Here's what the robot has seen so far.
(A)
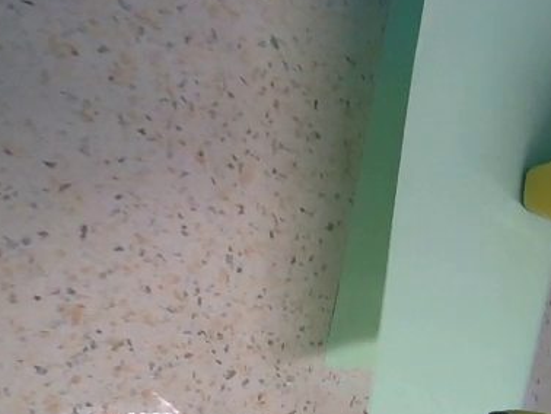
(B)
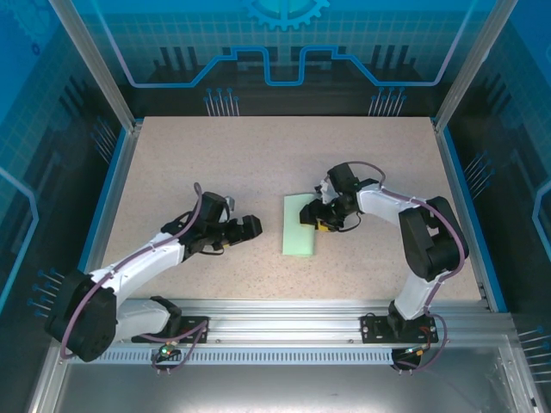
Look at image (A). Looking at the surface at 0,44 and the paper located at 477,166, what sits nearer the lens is the surface at 0,44.
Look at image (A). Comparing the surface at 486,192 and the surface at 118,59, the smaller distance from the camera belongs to the surface at 118,59.
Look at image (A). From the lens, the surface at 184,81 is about 18 centimeters away.
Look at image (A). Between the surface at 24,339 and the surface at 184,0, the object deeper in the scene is the surface at 184,0.
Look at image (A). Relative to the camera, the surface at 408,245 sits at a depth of 20 centimeters.
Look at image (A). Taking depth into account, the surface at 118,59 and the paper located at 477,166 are 12 centimeters apart.
